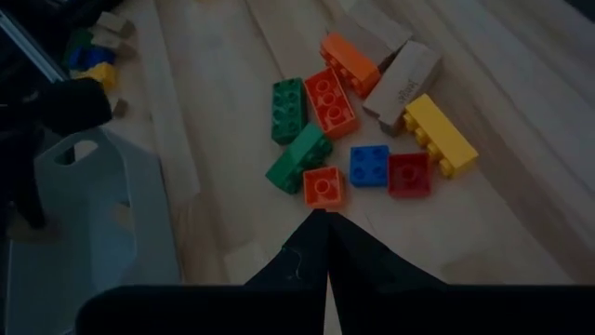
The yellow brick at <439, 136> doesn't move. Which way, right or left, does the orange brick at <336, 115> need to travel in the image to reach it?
right

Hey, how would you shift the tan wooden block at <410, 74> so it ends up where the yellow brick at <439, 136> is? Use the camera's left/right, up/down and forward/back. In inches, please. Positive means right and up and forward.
(0.4, -2.3, -1.3)

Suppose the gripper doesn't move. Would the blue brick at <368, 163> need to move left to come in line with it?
yes

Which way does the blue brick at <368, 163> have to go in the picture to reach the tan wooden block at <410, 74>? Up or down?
up

